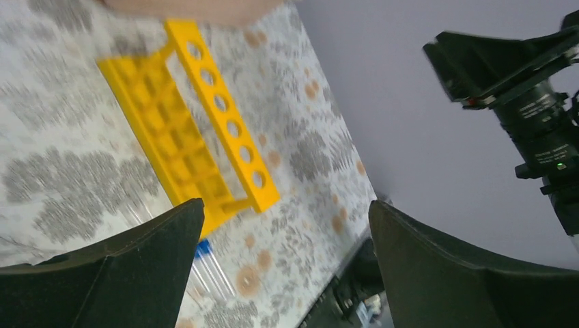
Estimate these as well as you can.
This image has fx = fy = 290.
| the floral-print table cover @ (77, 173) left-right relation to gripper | left |
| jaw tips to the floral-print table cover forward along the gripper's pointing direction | 97 mm |
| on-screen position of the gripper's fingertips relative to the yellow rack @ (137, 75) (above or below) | below |
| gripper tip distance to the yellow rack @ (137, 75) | 297 mm |
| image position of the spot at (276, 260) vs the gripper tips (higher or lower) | lower |
